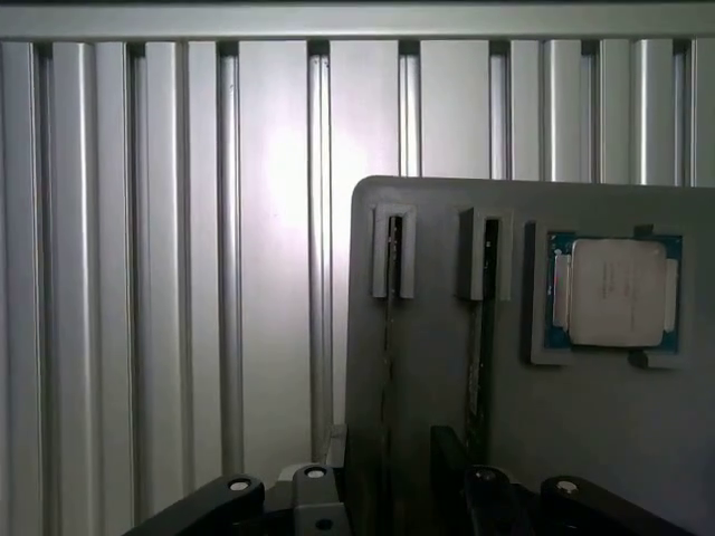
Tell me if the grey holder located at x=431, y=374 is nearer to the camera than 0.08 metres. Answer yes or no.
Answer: No
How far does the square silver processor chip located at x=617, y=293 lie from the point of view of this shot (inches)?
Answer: 6.7 inches
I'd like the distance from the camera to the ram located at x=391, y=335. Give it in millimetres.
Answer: 182 millimetres
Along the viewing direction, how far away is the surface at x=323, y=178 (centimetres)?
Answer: 19.3 centimetres
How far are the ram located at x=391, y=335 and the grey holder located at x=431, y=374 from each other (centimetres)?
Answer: 2.4 centimetres
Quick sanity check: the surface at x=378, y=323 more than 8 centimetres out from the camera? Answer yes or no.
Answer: Yes
